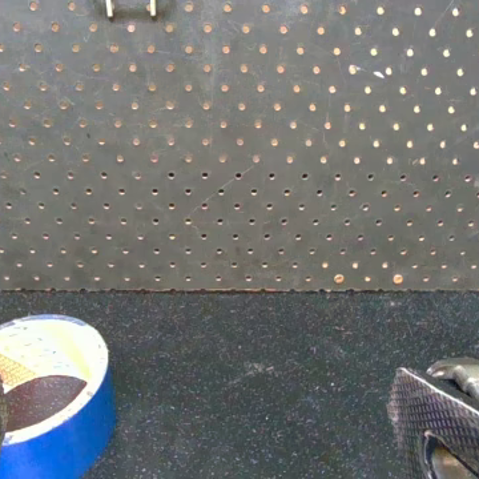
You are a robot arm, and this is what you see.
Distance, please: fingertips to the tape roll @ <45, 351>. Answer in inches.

I estimate 8.4 inches.

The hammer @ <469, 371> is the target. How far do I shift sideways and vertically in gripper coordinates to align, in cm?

The in-plane displacement from the gripper axis to the hammer @ <469, 371> amounts to 16.8 centimeters to the right and 12.7 centimeters down.

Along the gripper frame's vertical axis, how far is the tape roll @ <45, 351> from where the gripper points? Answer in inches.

The up/down offset of the tape roll @ <45, 351> from the tool axis, in the end effector's frame, is 4.8 inches down.

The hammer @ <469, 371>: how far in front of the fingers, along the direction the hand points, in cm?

I'd say 13.2 centimeters.

